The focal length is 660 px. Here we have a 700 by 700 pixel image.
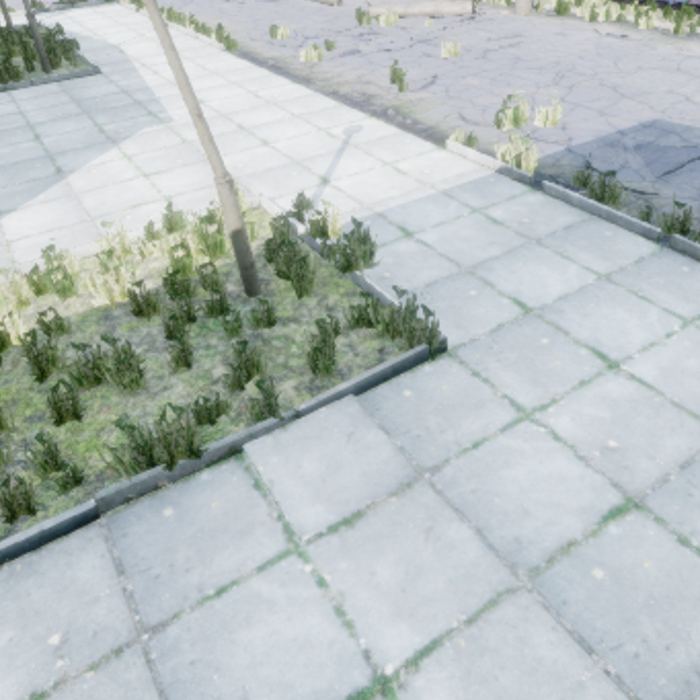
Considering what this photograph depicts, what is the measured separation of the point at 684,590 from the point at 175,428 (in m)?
3.42

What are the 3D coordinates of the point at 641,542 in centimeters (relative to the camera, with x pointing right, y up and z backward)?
(184, -119, -418)

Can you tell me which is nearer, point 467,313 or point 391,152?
point 467,313

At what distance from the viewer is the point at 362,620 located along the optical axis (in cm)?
399

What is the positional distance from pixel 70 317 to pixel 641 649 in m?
5.73

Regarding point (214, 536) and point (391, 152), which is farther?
point (391, 152)

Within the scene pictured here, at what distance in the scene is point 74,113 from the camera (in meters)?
12.5

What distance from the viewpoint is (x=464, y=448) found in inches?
194

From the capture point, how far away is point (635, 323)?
5904 mm

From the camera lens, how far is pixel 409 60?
46.1 ft

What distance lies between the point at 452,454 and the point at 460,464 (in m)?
0.11

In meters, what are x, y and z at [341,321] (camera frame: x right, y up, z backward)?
(-0.06, 0.30, -6.34)

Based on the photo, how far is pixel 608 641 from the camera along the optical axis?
3739 millimetres

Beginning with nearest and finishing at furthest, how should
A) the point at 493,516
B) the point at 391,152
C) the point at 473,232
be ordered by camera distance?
the point at 493,516 → the point at 473,232 → the point at 391,152

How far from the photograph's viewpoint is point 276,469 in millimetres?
4878

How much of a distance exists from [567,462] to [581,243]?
129 inches

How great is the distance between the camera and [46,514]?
484 centimetres

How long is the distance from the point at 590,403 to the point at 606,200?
3.42m

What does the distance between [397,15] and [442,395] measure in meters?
15.2

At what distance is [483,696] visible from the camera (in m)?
3.60

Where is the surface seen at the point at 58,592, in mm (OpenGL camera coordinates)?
(-1769, -1452, -4351)

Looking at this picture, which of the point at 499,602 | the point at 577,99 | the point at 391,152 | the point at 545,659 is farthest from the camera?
the point at 577,99

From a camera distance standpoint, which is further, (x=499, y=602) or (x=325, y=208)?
(x=325, y=208)
